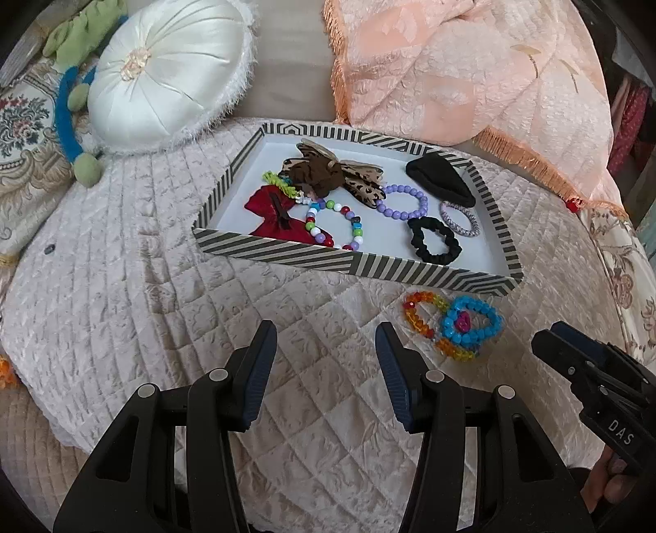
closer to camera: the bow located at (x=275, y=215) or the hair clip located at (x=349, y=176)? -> the bow
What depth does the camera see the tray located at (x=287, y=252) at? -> 0.214 m
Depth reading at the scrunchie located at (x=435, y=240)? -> 0.264 m
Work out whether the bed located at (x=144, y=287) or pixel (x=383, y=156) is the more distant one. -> pixel (x=383, y=156)
